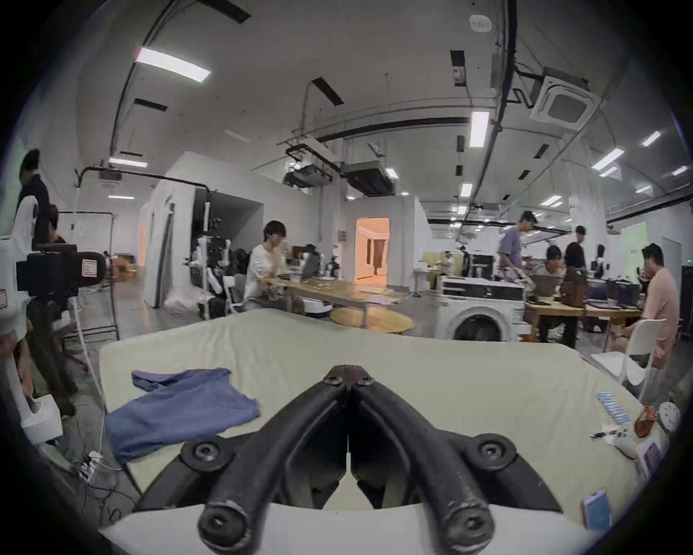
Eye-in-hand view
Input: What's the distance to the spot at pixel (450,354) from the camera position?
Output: The depth is 76.9 cm.
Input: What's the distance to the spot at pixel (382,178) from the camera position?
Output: The depth is 517.5 cm.
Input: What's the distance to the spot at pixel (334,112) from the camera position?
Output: The depth is 462.2 cm.
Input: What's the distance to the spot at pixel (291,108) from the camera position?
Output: The depth is 434.1 cm.
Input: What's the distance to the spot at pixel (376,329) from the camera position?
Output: The depth is 157.1 cm.
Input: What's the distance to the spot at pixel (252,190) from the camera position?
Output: The depth is 443.3 cm.
